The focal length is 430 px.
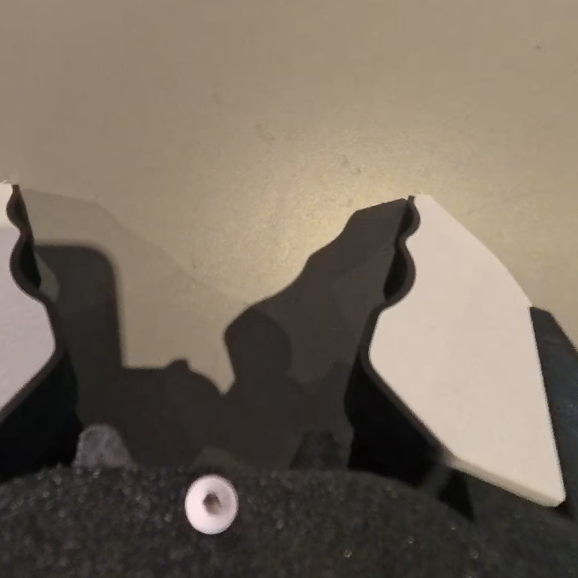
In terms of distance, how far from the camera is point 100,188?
0.126 meters

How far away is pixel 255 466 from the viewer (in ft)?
0.460

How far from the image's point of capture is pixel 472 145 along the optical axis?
0.486ft

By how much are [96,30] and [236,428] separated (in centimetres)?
13.7

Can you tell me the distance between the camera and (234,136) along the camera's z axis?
0.438 feet

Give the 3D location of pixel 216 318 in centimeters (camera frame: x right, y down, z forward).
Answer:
(-2.4, 0.8, 13.6)

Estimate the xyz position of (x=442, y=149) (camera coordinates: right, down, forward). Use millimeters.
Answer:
(50, -48, 147)

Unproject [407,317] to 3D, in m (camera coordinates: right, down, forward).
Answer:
(0.021, 0.004, 0.087)

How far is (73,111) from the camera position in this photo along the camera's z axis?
12.3 centimetres

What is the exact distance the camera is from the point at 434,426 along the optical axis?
0.071 meters

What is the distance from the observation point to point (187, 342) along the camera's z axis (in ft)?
0.441

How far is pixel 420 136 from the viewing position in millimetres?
145

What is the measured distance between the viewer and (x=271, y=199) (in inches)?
5.39
